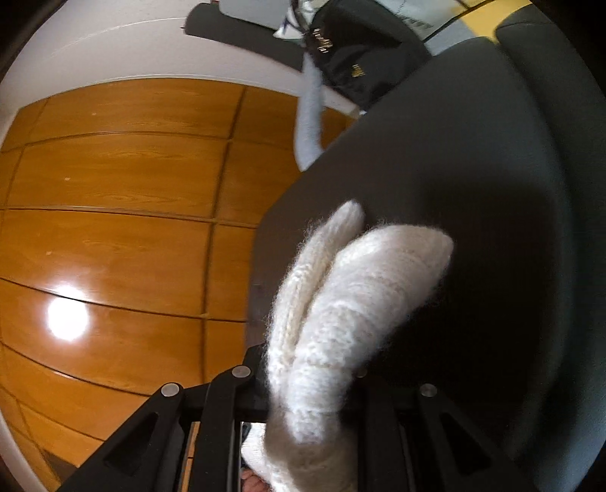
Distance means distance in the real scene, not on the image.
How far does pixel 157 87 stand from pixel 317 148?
103.6 centimetres

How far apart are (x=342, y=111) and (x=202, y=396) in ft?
4.53

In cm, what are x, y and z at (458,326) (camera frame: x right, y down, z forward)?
(8.4, 3.2, 9.8)

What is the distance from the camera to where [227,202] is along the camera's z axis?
0.88 meters

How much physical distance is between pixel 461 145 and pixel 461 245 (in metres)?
0.06

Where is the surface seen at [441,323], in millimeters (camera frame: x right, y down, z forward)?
(79, 32, 109)

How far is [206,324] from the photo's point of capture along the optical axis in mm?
835

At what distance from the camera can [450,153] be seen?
105 millimetres

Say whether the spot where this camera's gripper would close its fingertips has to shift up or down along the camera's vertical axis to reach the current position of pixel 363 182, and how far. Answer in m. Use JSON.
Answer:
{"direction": "up", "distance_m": 0.111}

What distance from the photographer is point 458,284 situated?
0.10 m

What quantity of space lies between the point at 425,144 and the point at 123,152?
1110 mm

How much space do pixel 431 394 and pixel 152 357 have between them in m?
0.99

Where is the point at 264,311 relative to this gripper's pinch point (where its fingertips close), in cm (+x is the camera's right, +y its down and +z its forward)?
(-8.4, 8.0, 43.9)

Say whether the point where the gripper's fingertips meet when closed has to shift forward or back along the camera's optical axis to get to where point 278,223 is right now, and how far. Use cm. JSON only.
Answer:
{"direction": "forward", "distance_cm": 36.7}

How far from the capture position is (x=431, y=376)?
0.353 feet

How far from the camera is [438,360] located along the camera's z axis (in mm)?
105

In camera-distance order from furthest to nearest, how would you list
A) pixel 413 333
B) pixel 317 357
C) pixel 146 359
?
pixel 146 359 → pixel 413 333 → pixel 317 357

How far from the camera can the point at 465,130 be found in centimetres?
9.2

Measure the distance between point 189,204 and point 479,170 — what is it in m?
0.92

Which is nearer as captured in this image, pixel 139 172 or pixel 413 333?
pixel 413 333

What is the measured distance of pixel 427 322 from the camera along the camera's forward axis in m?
0.12

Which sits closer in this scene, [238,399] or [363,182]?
[238,399]

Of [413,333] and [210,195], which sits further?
[210,195]

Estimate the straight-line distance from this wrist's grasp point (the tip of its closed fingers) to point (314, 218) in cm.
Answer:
19.7

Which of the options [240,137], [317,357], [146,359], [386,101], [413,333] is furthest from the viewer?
[240,137]

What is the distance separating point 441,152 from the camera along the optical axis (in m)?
0.11

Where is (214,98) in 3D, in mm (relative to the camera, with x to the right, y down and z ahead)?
(-399, -795, 853)
